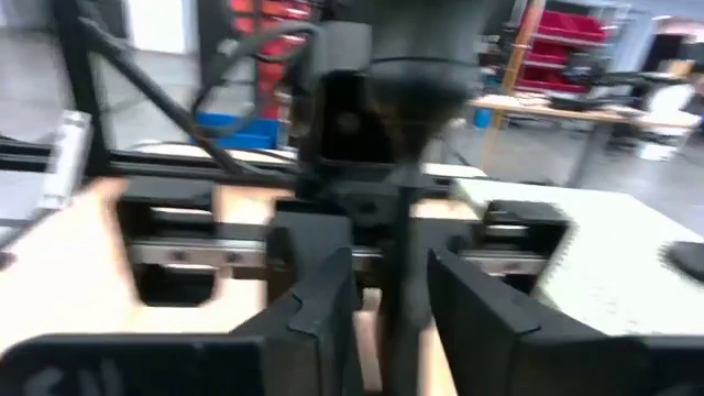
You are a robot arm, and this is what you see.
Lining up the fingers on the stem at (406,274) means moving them 0.006m right and 0.006m down.
